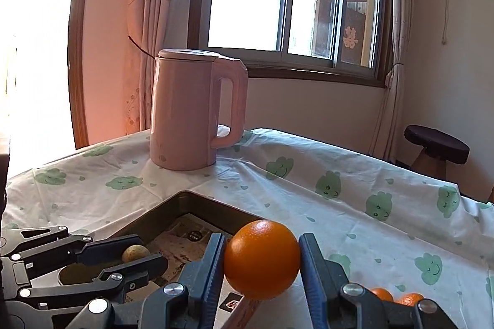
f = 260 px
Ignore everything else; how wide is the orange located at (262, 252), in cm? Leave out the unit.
3.6
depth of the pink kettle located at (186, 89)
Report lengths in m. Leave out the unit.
0.407
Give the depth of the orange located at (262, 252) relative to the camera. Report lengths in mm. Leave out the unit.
103
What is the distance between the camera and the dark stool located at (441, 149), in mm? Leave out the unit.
1574
